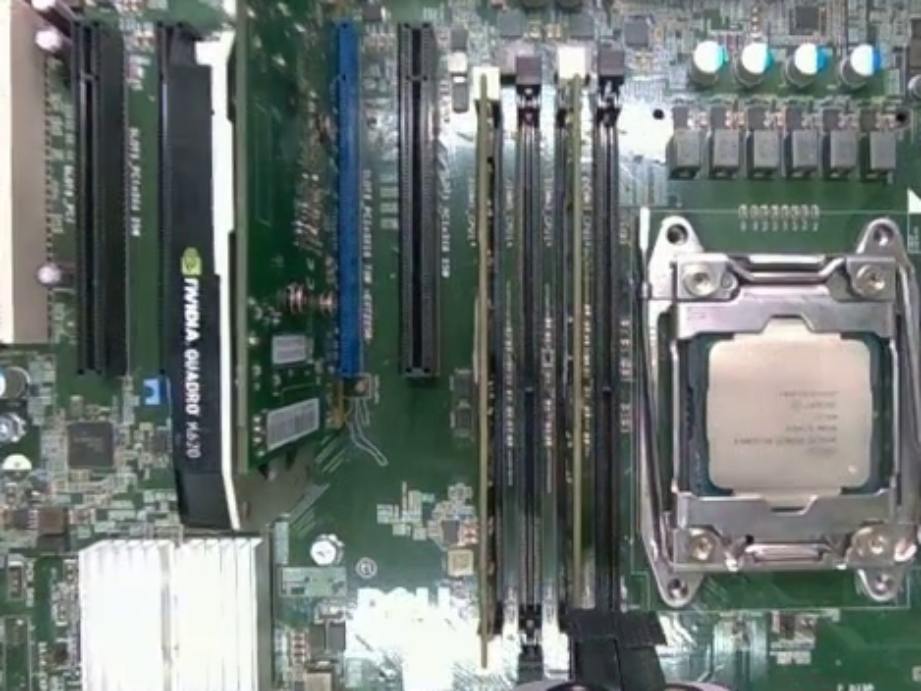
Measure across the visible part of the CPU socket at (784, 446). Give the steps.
True size ≈ 8.3 cm
Endpoints: (779, 254), (788, 570)
Size in the image = √((788 - 779)² + (570 - 254)²) = 316 px
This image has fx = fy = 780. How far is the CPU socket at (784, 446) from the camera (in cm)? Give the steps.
Distance = focal length · true size / size in the image = 780 · 8.3 / 316 = 20.5 cm
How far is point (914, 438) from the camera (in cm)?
20.7
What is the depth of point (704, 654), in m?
0.208
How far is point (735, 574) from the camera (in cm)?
20.8
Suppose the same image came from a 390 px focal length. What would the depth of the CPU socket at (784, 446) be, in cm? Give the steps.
Distance = focal length · true size / size in the image = 390 · 8.3 / 316 = 10.2 cm
